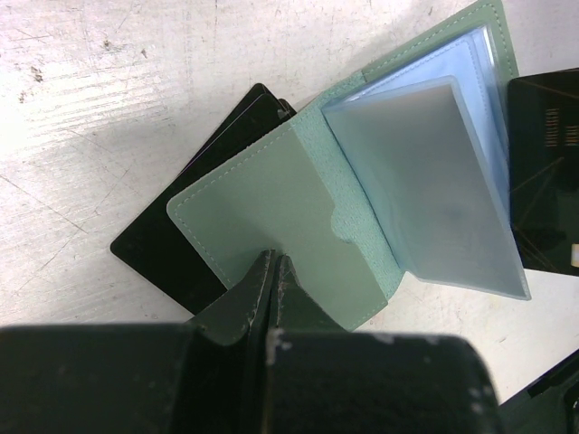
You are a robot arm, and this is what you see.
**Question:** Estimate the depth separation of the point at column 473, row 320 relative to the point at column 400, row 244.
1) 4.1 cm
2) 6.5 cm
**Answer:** 2) 6.5 cm

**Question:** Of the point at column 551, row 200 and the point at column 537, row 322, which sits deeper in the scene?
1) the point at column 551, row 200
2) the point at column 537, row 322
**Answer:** 2) the point at column 537, row 322

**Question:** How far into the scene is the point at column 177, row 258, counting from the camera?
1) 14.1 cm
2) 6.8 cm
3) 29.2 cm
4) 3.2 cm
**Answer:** 1) 14.1 cm

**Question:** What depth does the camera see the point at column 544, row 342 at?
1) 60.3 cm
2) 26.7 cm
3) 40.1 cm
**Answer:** 2) 26.7 cm

